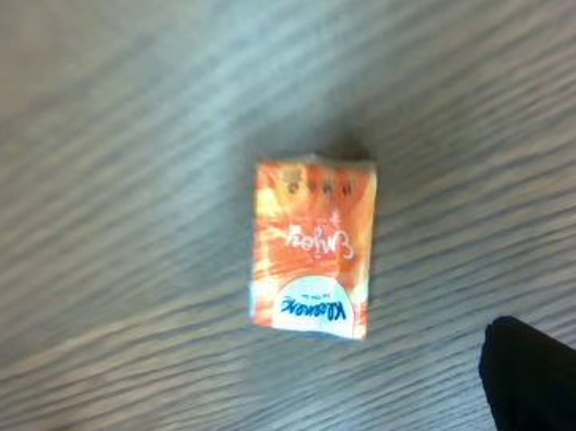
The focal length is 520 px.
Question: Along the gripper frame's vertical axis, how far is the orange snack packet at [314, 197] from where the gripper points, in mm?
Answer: 35 mm down

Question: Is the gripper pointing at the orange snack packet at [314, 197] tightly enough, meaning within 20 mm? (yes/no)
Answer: No

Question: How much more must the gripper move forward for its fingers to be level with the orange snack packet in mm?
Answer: 116 mm

